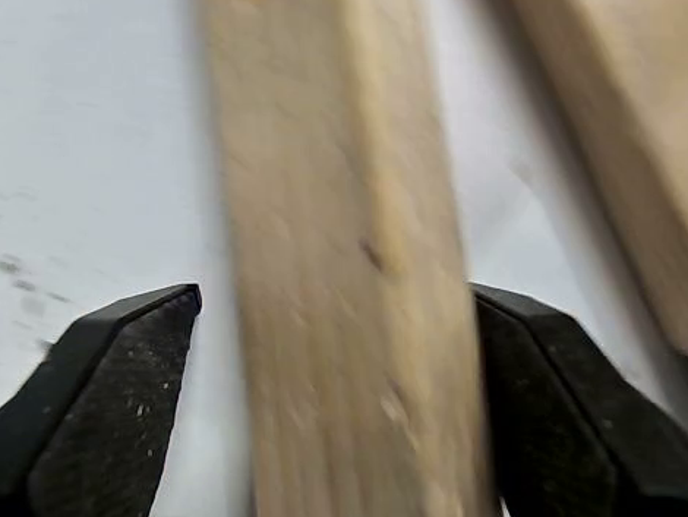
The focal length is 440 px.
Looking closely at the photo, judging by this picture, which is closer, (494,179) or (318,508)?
(318,508)

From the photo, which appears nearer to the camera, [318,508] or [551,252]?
[318,508]

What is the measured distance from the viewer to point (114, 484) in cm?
6.3

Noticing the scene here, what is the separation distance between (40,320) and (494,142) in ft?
0.369

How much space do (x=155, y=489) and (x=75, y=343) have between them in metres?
0.032

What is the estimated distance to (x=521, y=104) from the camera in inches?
4.49

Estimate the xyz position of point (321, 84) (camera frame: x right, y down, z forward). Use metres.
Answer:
(-0.004, -0.027, 0.070)

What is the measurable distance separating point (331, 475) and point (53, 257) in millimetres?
76

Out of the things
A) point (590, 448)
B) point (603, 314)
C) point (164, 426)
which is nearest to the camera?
point (590, 448)

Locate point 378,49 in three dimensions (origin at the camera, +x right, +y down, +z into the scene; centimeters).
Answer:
(0.5, -3.2, 6.9)

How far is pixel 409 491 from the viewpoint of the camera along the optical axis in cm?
6.1

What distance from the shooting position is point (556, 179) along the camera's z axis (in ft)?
0.370

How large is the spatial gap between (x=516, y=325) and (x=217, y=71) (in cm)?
7.2

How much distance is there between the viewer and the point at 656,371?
0.109 metres

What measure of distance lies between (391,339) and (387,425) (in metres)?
0.012

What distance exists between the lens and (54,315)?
0.093 metres

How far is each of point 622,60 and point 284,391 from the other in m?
0.103

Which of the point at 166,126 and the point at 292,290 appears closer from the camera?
the point at 292,290

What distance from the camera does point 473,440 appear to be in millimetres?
69

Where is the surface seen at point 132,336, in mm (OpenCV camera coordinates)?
(-34, 13, 70)

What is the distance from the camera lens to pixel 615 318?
0.110 meters

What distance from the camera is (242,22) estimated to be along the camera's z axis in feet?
0.268

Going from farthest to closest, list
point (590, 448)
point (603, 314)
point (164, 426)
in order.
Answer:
point (603, 314), point (164, 426), point (590, 448)
